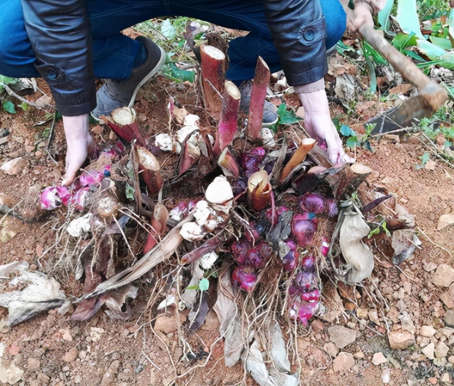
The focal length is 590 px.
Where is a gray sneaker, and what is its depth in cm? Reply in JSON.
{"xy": [130, 84], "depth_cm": 134.5}
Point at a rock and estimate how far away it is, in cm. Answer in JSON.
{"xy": [341, 335], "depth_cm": 108.2}
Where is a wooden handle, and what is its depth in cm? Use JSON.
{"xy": [403, 65], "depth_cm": 128.2}
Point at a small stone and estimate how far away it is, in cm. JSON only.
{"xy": [168, 322], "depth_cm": 108.7}
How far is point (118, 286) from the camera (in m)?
1.06
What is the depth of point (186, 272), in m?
1.10
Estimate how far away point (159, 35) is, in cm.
158.6
